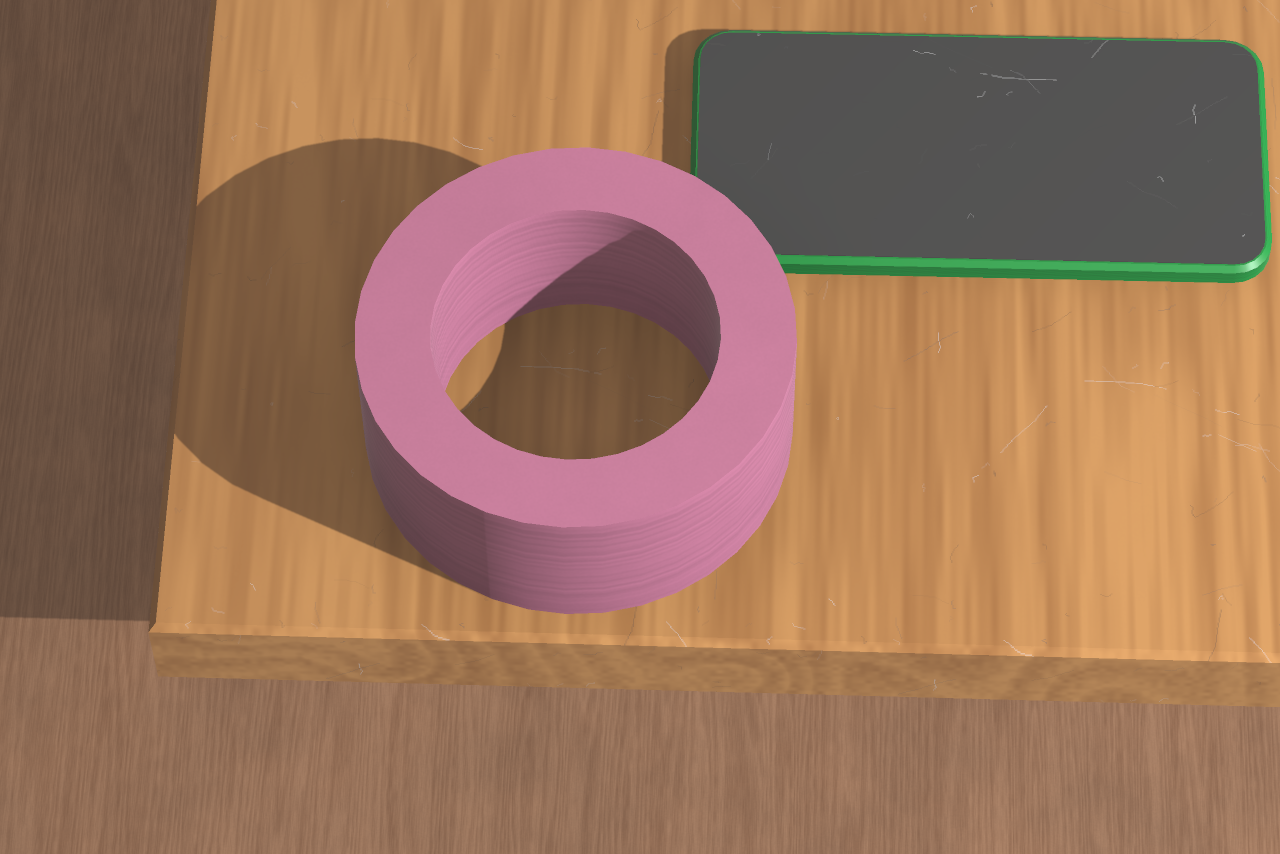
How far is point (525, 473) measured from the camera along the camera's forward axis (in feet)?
3.77

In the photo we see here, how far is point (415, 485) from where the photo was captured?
1.16 meters

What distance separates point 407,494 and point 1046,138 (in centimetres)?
21.4

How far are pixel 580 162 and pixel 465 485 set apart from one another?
103 millimetres

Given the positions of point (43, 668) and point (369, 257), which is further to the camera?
point (43, 668)

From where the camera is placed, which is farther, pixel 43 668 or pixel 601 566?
pixel 43 668

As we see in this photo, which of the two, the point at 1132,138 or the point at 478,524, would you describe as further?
the point at 1132,138

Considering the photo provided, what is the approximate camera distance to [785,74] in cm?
125.7

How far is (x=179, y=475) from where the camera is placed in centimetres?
120.4

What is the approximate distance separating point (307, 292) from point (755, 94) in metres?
0.14

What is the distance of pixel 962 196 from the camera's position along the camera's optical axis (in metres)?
1.24

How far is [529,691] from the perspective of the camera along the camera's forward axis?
1.96m

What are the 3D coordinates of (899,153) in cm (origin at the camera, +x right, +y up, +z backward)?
(7.2, 7.6, -124.4)

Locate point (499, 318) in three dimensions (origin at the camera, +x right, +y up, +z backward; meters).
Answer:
(-0.038, 0.030, -1.223)

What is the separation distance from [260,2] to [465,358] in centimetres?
13.3

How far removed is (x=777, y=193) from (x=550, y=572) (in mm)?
141

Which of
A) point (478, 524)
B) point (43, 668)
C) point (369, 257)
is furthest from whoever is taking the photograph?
point (43, 668)

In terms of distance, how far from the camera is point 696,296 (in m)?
1.19

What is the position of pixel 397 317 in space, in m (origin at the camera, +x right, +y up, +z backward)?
(-0.063, 0.029, -1.172)

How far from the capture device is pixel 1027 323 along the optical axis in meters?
1.23

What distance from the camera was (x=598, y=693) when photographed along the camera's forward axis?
196.0cm

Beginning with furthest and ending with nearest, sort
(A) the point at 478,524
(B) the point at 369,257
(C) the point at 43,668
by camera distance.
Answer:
(C) the point at 43,668 > (B) the point at 369,257 > (A) the point at 478,524

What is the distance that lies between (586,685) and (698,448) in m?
0.09
